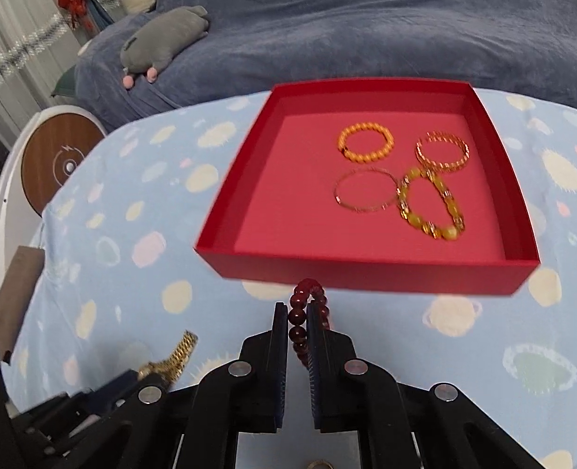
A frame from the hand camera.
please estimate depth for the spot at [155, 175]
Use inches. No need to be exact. 15 in.
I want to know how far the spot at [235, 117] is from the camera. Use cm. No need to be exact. 41 cm.
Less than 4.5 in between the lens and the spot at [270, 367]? Yes.
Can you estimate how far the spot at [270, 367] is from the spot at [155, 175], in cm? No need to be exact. 37 cm.
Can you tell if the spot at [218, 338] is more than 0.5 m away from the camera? No.
